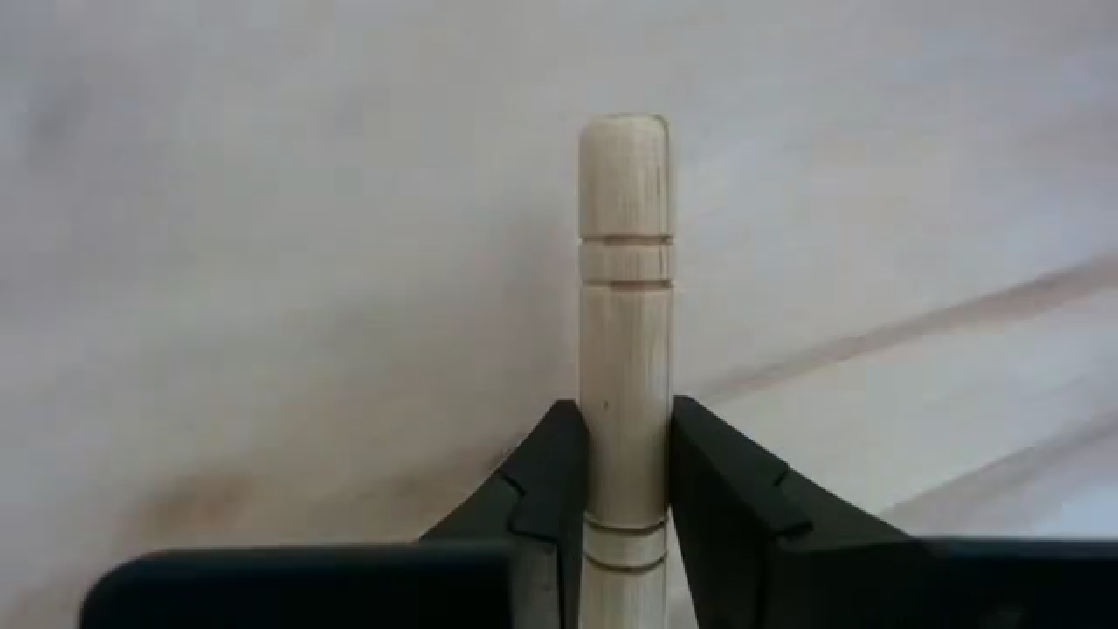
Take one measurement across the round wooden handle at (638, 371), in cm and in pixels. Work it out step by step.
Actual size ≈ 1.5 cm
Edges: (579, 371), (670, 371)
Size in the image = 670 - 579 = 91 px
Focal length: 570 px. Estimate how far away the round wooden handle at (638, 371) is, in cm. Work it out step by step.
Depth = focal length · actual size / size in the image = 570 · 1.5 / 91 = 9.4 cm
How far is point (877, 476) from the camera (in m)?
0.156
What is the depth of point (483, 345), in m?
0.123
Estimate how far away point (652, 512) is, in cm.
9.1
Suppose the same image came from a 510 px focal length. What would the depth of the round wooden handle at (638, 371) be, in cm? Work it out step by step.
Depth = focal length · actual size / size in the image = 510 · 1.5 / 91 = 8.4 cm
